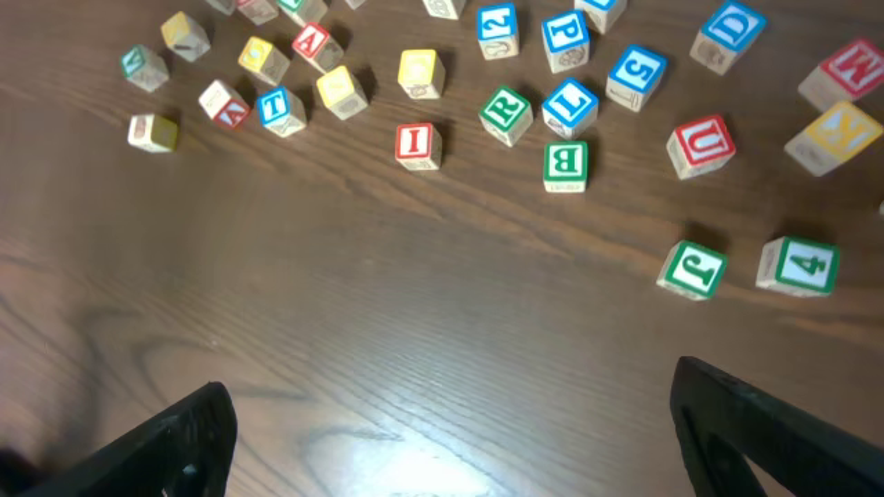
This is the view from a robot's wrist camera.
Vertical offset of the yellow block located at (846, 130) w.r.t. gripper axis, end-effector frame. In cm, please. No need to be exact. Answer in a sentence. Measured in the wrist cam image, the yellow block located at (846, 130)'s vertical distance from the end effector's aim line is 2 cm up.
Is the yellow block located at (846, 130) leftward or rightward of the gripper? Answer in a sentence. With the gripper as reference, the yellow block located at (846, 130) sits to the right.
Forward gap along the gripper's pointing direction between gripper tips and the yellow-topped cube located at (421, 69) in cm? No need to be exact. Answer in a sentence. The yellow-topped cube located at (421, 69) lies ahead of the gripper tips, along the gripper axis, by 33 cm.
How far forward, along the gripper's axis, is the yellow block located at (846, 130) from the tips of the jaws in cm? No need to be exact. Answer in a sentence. Looking down the gripper's axis, the fingertips are behind the yellow block located at (846, 130) by 21 cm.
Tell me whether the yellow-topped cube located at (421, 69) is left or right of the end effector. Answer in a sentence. For alignment with the yellow-topped cube located at (421, 69), the direction of travel is left.
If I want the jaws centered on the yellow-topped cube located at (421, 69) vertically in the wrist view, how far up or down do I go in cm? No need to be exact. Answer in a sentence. The up/down move of the end effector in its own frame that lines it up with the yellow-topped cube located at (421, 69) is 5 cm up.
